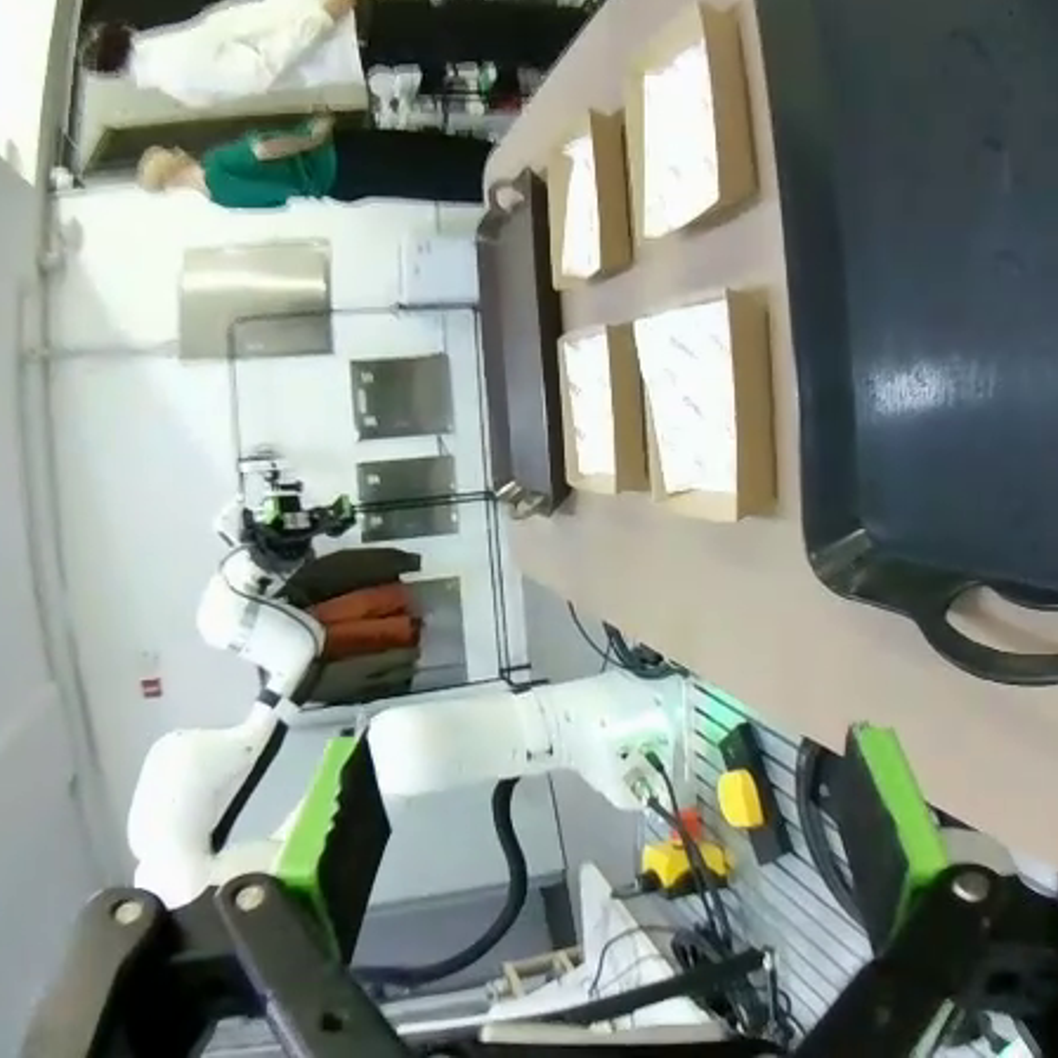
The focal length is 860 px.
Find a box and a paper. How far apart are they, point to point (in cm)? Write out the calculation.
Box: pixel (690, 142), depth ≈ 55.2 cm
Paper: pixel (678, 343), depth ≈ 58.8 cm
Gap in the image plane ≈ 13.7 cm
Depth gap = 58.8 − 55.2 = 3.6 cm
Total distance = √(gap in the image plane² + depth gap²) = √(13.7² + 3.6²) = 14.2 cm
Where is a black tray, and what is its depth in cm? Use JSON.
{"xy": [1056, 327], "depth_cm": 29.6}
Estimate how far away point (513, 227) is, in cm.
96.8
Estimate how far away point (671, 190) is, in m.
0.588
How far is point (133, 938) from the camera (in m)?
0.080
